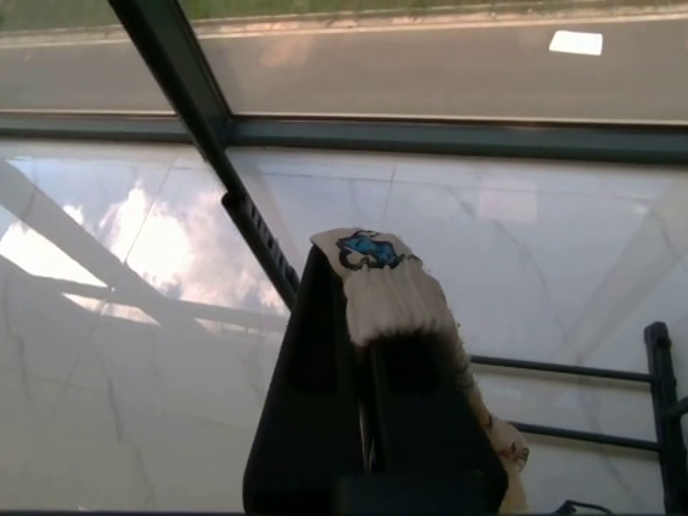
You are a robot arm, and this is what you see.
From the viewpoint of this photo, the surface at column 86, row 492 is 3.6 feet away.
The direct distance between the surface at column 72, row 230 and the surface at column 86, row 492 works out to 2.5 feet.
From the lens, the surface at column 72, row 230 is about 4.6 feet away.
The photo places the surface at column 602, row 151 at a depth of 4.1 feet.
